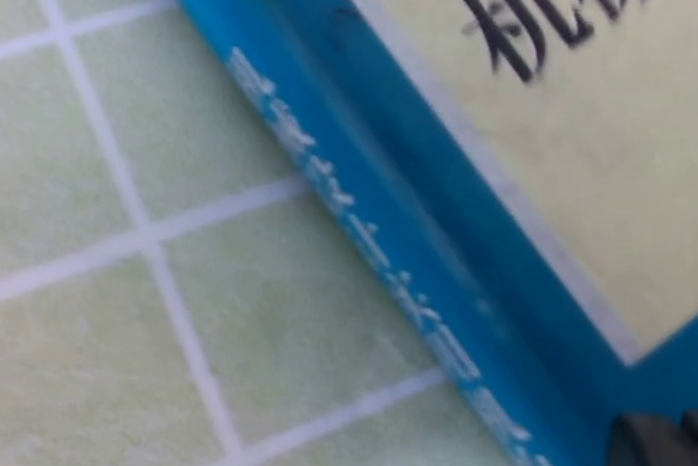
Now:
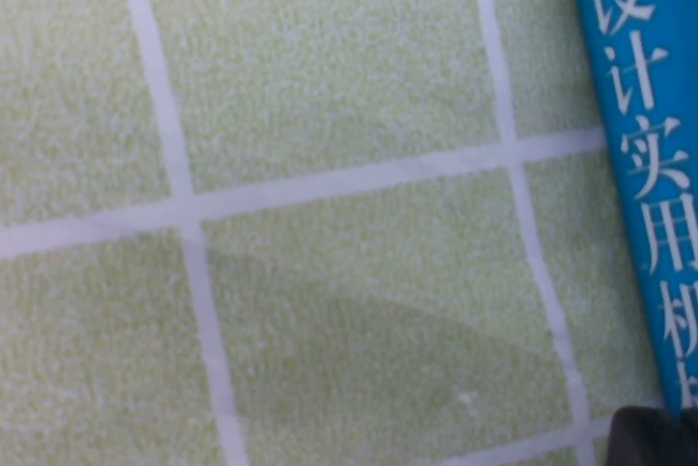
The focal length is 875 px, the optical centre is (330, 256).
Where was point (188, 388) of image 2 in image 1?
[169, 360]
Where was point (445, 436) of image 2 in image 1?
[375, 368]
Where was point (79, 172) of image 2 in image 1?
[70, 225]
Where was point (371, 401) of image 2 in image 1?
[311, 351]
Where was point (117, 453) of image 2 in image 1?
[125, 412]
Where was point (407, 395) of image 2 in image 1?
[339, 342]
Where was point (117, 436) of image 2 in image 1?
[123, 400]
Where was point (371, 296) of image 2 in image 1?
[298, 274]
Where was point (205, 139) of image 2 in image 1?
[156, 185]
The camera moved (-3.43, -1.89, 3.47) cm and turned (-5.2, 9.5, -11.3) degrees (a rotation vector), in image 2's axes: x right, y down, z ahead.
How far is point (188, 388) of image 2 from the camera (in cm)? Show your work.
Same point in image 1: (169, 360)
Lens distortion: small
Without the rotation = (169, 360) rotated by (5.2, -9.5, 11.3) degrees = (4, 234)
Parallax in x = 4 - 188 = -184 px
Pixels from centre = 4 - 330 = -326 px
Depth = (focal length · move right - pixels from centre · move ahead) / parallax = (875 · (-3.43) - (-326) · 3.47) / (-184) = (-3001.25 - (-1131.22)) / (-184) = -1870.03 / (-184) = 10.2 cm
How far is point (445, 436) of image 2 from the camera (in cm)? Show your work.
Same point in image 1: (375, 368)
Lens distortion: small
Without the rotation = (375, 368) rotated by (5.2, -9.5, 11.3) degrees = (215, 281)
Parallax in x = 215 - 445 = -230 px
Pixels from centre = 215 - 330 = -115 px
Depth = (focal length · move right - pixels from centre · move ahead) / parallax = (875 · (-3.43) - (-115) · 3.47) / (-230) = (-3001.25 - (-399.05)) / (-230) = -2602.2 / (-230) = 11.3 cm
